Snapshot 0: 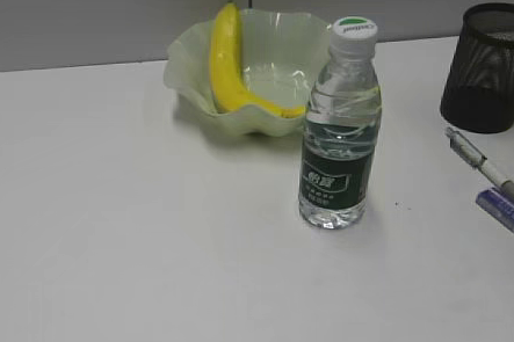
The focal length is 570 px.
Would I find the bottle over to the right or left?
Right

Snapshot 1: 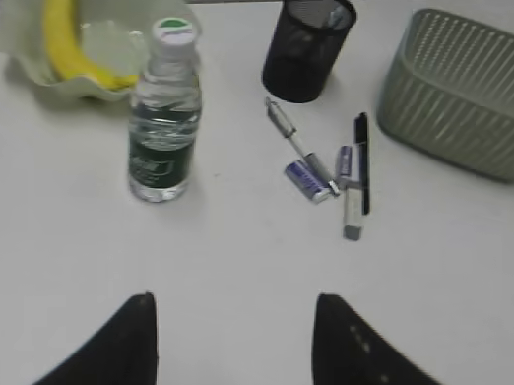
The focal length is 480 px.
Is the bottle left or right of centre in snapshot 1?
Left

